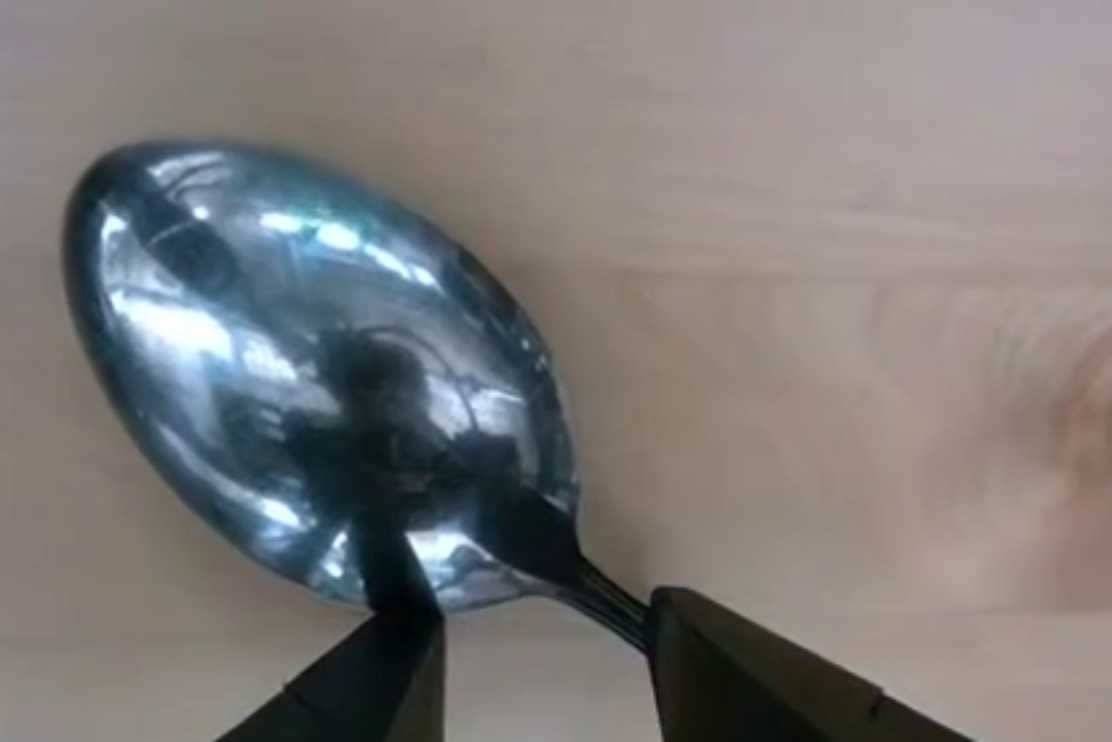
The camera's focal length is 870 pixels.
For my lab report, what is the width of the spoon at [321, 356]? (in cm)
4.0 centimetres

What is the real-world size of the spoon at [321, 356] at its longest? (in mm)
67 millimetres

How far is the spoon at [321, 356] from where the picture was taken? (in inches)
3.4 inches

